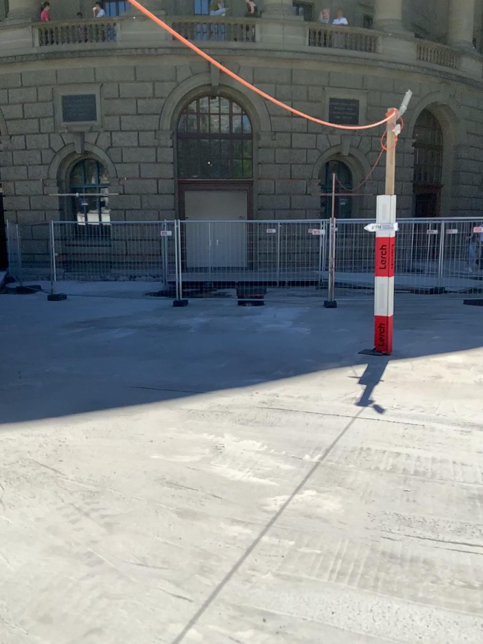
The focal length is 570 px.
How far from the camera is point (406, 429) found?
14.0ft

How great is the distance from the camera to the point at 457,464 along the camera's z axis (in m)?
3.65

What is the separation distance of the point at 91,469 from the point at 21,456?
1.74 ft

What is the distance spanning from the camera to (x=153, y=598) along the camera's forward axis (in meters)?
2.30

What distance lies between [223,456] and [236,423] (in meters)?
0.65

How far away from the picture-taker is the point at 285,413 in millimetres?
4734

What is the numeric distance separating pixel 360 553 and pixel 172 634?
38.5 inches

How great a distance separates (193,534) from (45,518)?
79cm

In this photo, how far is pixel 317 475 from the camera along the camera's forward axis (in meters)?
3.52

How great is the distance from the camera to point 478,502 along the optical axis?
3155 mm

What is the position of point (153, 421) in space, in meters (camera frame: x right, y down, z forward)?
(-0.69, 0.79, 4.50)

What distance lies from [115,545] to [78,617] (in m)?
0.53

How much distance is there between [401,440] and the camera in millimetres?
4055

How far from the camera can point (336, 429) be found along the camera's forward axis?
431 cm

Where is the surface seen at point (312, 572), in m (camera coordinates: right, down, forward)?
(0.31, 1.10, 2.50)

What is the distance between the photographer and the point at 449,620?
217 cm

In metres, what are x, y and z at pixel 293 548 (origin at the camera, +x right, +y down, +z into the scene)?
(0.25, 1.07, 2.70)

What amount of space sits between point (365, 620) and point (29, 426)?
297 centimetres
